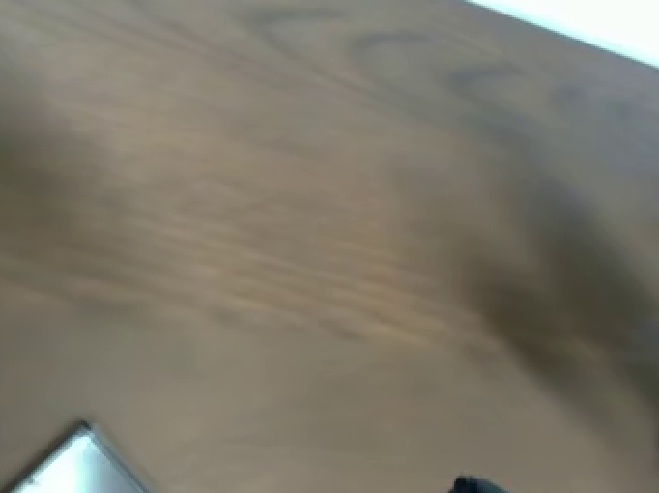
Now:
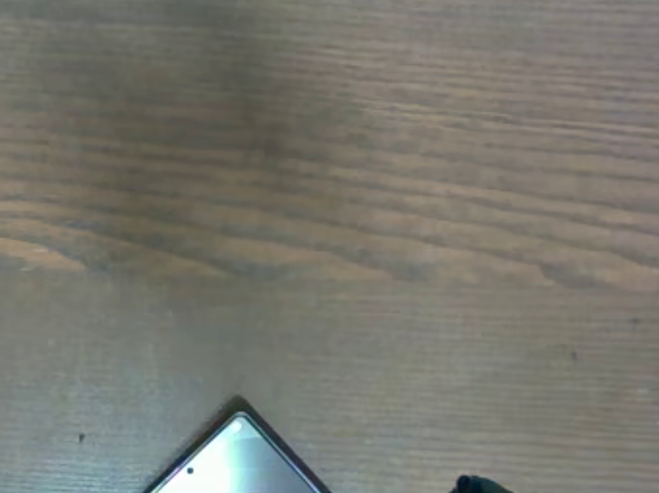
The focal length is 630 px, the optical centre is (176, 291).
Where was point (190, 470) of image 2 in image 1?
[36, 483]
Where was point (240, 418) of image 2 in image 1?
[82, 433]
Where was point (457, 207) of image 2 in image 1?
[259, 269]
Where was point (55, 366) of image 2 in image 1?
out of view
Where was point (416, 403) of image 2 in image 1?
[230, 423]
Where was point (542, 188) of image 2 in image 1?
[318, 260]
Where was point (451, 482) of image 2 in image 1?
[257, 490]
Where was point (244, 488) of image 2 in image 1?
out of view
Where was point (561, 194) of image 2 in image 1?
[331, 266]
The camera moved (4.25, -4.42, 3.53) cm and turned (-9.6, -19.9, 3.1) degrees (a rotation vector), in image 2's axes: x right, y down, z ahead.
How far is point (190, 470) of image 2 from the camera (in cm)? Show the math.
Match in image 1: (36, 483)
Lens distortion: small
With the camera's turn undone = (36, 483) rotated by (9.6, 19.9, -3.1) degrees = (266, 371)
Disparity in y = 371 - 470 = -99 px
Pixels from centre = 371 - 291 = 80 px
Depth = (focal length · move down - pixels from centre · move ahead) / disparity = (630 · (-4.42) - 80 · 3.53) / (-99) = (-2784.6 - 282.4) / (-99) = -3067 / (-99) = 31.0 cm
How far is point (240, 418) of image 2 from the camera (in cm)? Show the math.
Match in image 1: (82, 433)
Lens distortion: small
With the camera's turn undone = (82, 433) rotated by (9.6, 19.9, -3.1) degrees = (308, 324)
Disparity in y = 324 - 418 = -94 px
Pixels from centre = 324 - 291 = 33 px
Depth = (focal length · move down - pixels from centre · move ahead) / disparity = (630 · (-4.42) - 33 · 3.53) / (-94) = (-2784.6 - 116.49) / (-94) = -2901.09 / (-94) = 30.9 cm
